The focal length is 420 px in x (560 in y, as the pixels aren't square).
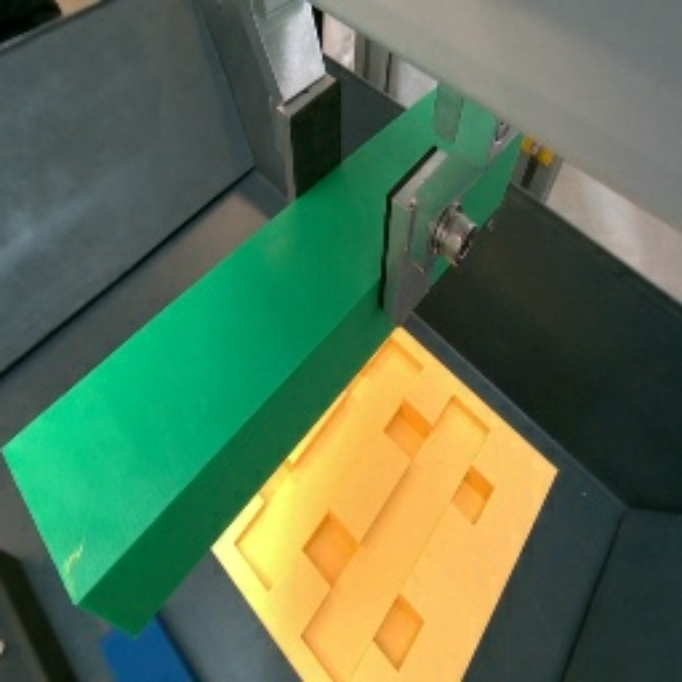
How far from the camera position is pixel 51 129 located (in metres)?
0.452

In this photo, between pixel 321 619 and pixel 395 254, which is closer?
pixel 395 254

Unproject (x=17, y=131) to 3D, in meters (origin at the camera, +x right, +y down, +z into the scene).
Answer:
(-0.334, -0.166, 0.436)

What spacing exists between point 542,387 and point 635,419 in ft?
0.257

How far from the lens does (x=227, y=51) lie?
521 mm

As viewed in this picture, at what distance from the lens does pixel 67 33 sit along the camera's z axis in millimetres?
458

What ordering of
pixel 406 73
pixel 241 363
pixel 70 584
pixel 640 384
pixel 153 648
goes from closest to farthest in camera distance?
1. pixel 70 584
2. pixel 241 363
3. pixel 153 648
4. pixel 640 384
5. pixel 406 73

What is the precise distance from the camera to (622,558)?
14.30 inches

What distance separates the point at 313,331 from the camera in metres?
0.116

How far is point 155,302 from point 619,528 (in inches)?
20.14

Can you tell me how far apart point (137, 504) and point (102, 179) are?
0.480 metres

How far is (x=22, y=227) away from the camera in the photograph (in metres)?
0.439

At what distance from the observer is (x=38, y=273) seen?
44.8 centimetres

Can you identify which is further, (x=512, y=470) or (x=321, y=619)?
(x=512, y=470)

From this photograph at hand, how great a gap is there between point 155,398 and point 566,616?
15.30 inches

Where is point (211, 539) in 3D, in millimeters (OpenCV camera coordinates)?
(-33, 41, 114)

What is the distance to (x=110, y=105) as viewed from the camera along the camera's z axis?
0.482 m

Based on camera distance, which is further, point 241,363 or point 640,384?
point 640,384

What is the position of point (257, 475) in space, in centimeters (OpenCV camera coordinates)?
(-2.2, 2.9, 11.9)

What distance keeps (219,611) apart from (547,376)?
340 mm

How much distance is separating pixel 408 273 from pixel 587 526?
0.374 m

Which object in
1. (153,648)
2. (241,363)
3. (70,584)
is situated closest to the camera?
(70,584)

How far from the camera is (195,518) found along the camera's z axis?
103mm
